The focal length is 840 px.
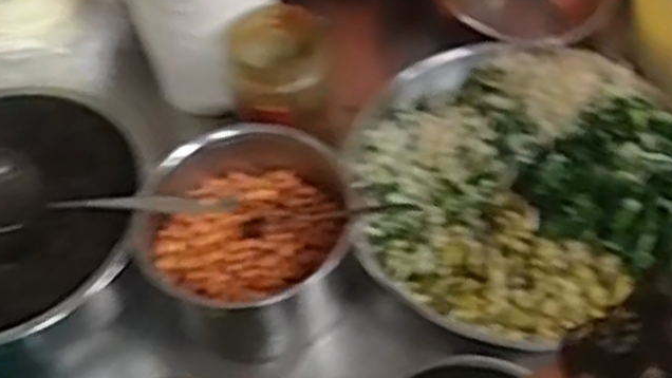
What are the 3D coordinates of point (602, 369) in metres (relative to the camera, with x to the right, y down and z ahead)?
(0.114, 0.077, 0.352)

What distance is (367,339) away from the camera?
66.9 centimetres

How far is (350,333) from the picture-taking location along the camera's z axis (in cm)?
67.2

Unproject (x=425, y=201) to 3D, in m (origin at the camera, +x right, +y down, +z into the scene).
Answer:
(0.074, 0.010, 0.686)

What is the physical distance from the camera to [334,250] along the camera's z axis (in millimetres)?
625

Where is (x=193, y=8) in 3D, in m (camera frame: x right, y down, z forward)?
(-0.115, -0.148, 0.689)

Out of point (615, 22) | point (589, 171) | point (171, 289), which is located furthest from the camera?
point (615, 22)

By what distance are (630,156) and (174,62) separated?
39.7cm

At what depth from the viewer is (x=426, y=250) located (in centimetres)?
65.7

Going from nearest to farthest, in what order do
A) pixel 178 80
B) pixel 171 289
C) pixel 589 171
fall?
pixel 171 289, pixel 589 171, pixel 178 80

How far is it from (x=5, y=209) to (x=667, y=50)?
22.83 inches

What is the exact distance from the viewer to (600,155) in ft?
2.083

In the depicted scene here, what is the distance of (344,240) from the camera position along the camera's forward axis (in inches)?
24.62

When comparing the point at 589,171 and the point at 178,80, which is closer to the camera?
the point at 589,171

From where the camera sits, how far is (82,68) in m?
0.765

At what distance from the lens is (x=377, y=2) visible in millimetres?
863

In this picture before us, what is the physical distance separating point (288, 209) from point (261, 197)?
1.05 inches

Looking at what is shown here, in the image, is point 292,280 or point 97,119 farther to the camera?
point 97,119

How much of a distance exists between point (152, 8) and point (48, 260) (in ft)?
0.758

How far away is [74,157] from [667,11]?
50.2 cm

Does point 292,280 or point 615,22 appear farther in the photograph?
point 615,22

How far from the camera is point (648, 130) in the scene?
0.651 m

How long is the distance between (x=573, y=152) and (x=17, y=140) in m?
0.451
